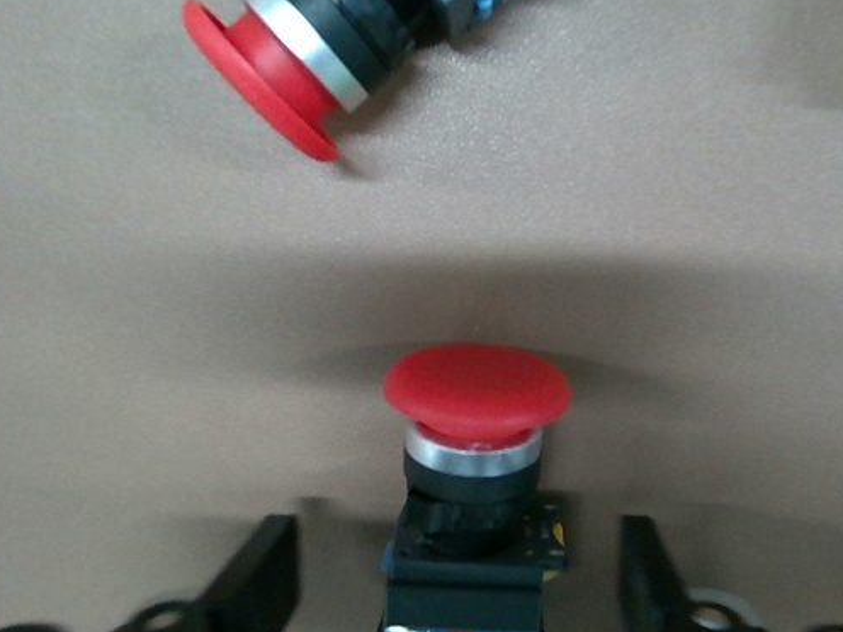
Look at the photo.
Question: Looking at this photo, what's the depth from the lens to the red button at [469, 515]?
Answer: 5.2 in

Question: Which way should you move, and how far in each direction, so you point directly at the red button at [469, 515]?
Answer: 0.2 in right; 0.8 in up

